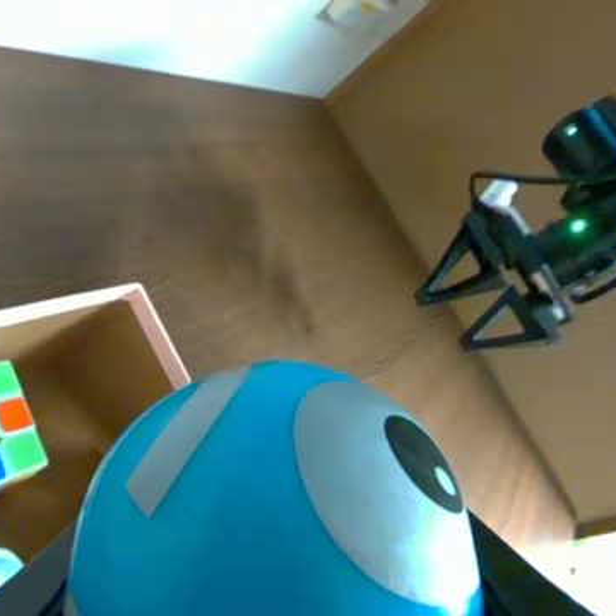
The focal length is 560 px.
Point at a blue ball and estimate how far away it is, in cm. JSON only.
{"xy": [272, 505], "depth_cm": 5.5}
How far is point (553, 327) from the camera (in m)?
0.485
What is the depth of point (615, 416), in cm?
85.3
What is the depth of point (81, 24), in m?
0.487
